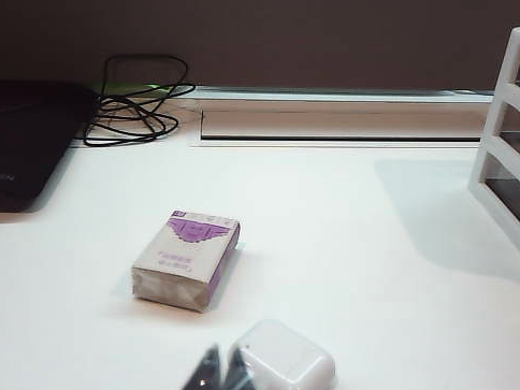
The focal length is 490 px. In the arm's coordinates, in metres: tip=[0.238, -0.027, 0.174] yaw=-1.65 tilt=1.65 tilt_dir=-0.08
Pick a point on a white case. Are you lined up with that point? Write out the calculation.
White case: pixel (285, 365)
Going straight down, the gripper lands: below the picture
Error right in the picture: about 0.020 m
Error up in the picture: about 0.129 m
Picture right, in the arm's axes = (cos(yaw), sin(yaw)) = (cos(-1.65), sin(-1.65)) = (-0.079, -0.997)
Picture up, in the arm's axes = (-sin(yaw), cos(yaw)) = (0.997, -0.079)
Move = error right * picture right + error up * picture up = 0.020 * (-0.079, -0.997) + 0.129 * (0.997, -0.079) = (0.127, -0.030) m
Target = tip + move = (0.238, -0.027) + (0.127, -0.030) = (0.365, -0.057) m
Length of the move = sqrt(0.127^2 + (-0.030)^2) = 0.130 m
Lined up (within 0.02 m)? 0.130 >= 0.02, so no
